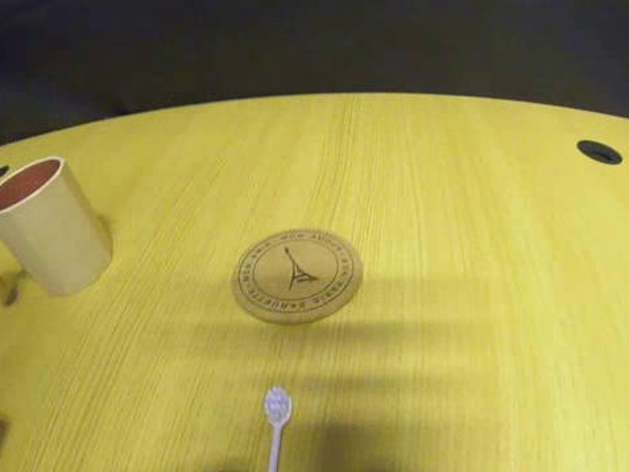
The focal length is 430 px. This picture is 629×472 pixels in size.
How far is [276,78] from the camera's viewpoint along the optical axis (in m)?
0.532

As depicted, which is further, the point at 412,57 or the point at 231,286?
the point at 412,57

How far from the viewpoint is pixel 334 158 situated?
0.426m

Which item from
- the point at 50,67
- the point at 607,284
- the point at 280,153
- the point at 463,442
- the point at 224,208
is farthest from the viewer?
the point at 50,67

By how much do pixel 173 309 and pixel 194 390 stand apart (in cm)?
7.7

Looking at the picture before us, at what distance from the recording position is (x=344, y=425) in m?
0.205

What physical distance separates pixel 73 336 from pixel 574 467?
1.135ft

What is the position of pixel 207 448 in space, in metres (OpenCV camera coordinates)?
(-0.059, 0.130, 0.199)

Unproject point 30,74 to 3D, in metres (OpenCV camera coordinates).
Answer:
(-0.423, -0.307, 0.502)

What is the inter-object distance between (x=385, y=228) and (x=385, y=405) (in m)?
0.163

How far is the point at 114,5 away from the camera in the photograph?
0.419 metres

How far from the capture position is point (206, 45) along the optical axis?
0.487 meters

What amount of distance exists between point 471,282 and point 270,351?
0.145m

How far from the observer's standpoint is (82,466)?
189 millimetres

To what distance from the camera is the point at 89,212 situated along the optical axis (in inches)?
12.29

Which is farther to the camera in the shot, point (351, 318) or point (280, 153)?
point (280, 153)

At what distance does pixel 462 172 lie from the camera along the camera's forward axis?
38.7 centimetres

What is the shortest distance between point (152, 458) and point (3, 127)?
72.0cm

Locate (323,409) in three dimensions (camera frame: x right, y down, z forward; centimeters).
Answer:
(0.6, 10.7, 21.4)

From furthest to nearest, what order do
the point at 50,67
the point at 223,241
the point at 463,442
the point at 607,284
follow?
1. the point at 50,67
2. the point at 223,241
3. the point at 607,284
4. the point at 463,442

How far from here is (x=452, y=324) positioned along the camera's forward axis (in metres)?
0.250

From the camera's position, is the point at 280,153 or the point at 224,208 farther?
the point at 280,153

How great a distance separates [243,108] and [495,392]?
1.648 feet
